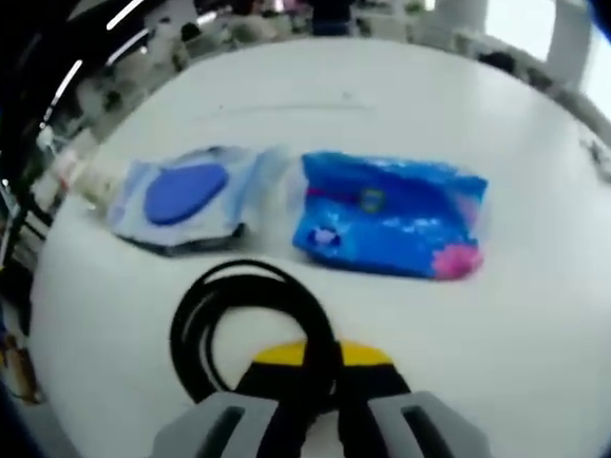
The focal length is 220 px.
### I want to know how far the spot at (478, 389) is from the spot at (312, 288). In millimeters, please.
136 millimeters

### Estimate the camera's range to the spot at (347, 308). In millimeters, please.
129 millimeters

### Distance of the spot at (312, 288) from the lens? In millimeters, please.
140 millimeters

### Estimate the camera's range to the spot at (268, 368). In millimeters, please.
78 millimeters

### What is the distance between the camera and the spot at (218, 371)? In millimeters, please.
116 millimeters

